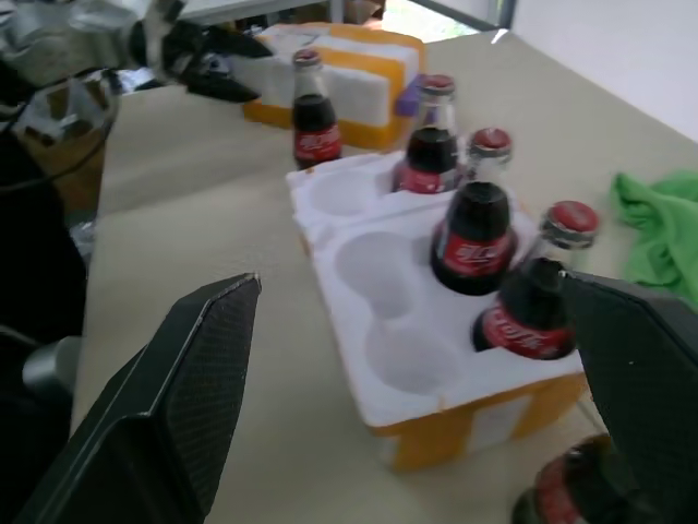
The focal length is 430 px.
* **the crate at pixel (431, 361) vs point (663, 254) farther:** Point (663, 254)
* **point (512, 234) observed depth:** 0.316 meters
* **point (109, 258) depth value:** 0.474 meters
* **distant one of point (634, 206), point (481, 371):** Point (634, 206)
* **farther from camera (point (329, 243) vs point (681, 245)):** Point (681, 245)
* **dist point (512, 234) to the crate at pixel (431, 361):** 0.115 meters
